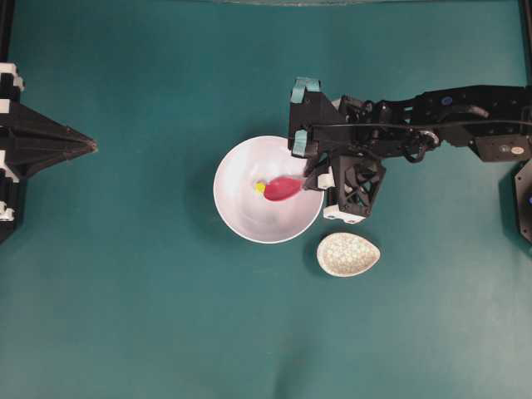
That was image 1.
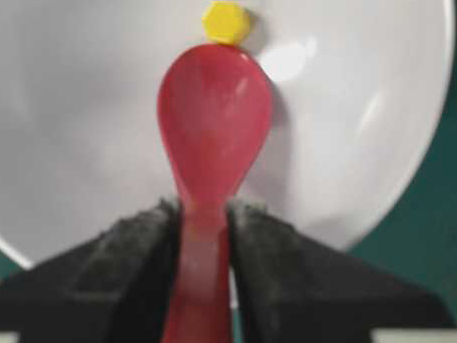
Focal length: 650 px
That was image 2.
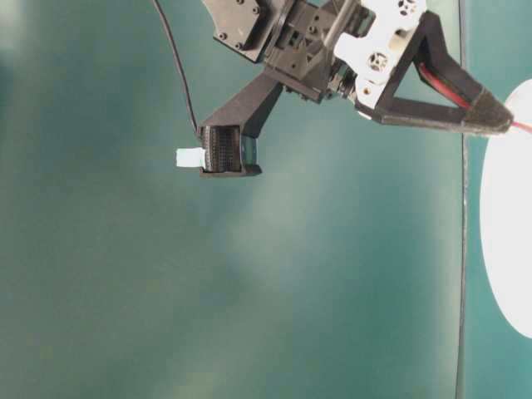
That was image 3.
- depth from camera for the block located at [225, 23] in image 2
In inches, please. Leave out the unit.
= 8.9
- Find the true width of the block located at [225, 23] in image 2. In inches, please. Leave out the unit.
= 0.7
